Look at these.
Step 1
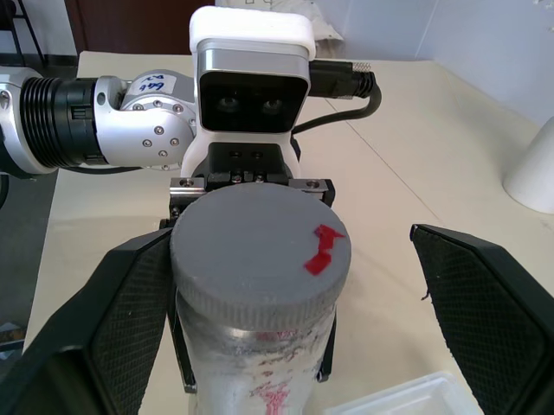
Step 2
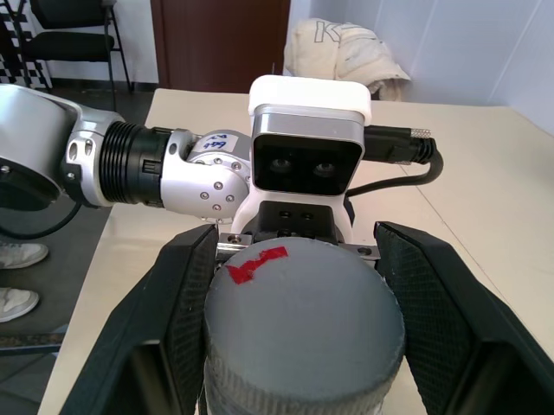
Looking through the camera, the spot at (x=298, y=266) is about 87 mm away.
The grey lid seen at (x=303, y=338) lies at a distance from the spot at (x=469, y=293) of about 34 mm.
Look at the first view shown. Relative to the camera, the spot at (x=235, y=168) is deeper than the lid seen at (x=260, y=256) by 68 mm.
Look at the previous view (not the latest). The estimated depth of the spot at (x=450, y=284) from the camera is 83 mm.
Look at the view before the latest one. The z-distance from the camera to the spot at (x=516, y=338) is 62 mm.
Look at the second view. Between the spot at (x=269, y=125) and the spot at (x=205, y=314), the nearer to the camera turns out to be the spot at (x=205, y=314).
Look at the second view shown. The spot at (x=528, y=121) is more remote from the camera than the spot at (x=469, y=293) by 734 mm.
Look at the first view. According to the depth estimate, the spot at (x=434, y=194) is 445 mm from the camera.
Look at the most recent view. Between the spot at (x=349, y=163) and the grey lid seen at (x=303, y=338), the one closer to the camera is the grey lid seen at (x=303, y=338).
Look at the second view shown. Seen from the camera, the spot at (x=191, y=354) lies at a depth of 69 mm.
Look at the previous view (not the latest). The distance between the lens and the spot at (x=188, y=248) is 79 mm.
